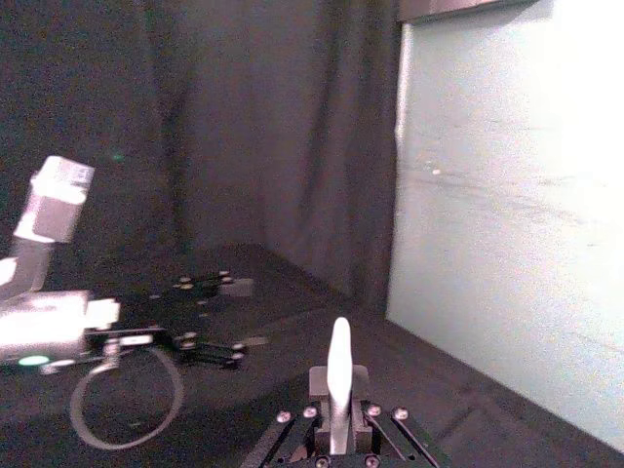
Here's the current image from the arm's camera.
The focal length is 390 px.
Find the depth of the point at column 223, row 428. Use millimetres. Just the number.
381
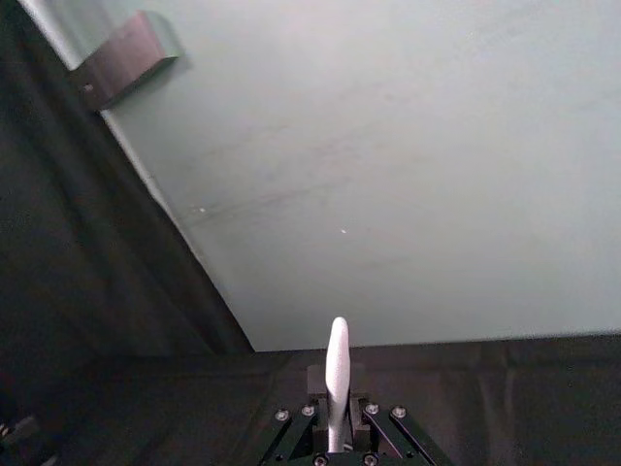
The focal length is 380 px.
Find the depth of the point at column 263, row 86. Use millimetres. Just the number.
703
